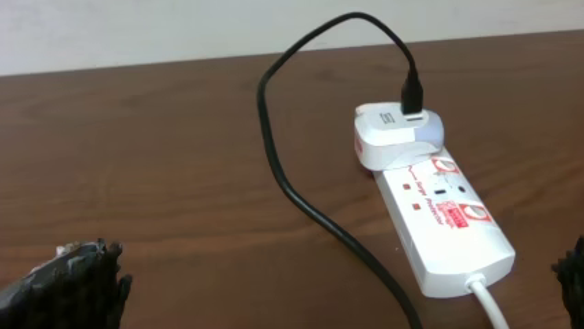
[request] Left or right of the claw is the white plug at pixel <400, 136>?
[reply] right
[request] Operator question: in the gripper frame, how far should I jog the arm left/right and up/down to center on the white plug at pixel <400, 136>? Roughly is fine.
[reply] right 5cm, down 8cm
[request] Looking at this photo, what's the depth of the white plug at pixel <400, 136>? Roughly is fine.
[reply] approximately 34cm
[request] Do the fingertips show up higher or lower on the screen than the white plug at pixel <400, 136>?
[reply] lower
